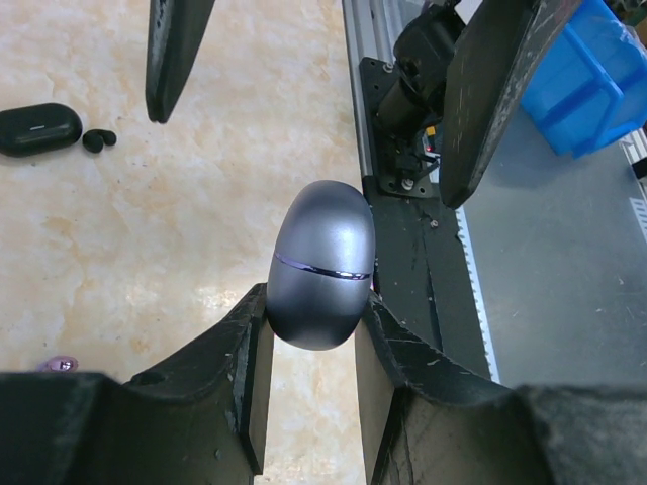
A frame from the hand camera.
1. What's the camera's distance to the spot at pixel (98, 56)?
16 in
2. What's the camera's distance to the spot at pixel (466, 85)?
5 in
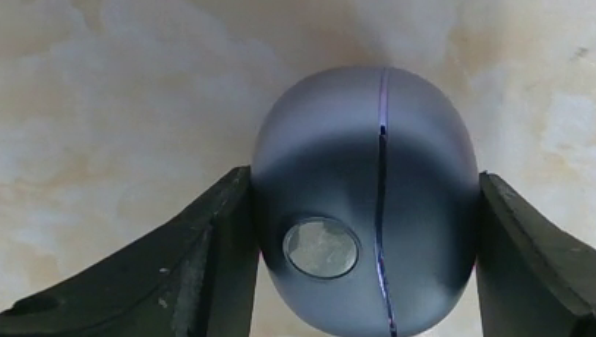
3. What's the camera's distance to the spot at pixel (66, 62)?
6 in
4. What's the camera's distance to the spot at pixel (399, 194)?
5 in
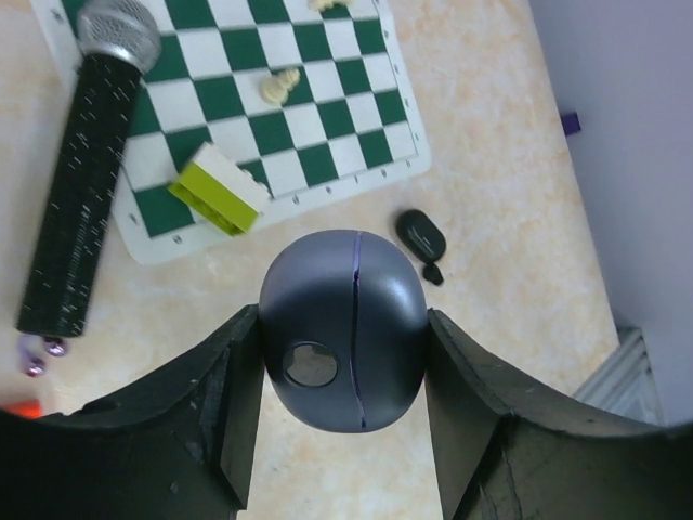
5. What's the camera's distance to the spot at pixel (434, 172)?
21 in
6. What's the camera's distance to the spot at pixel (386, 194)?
19 in
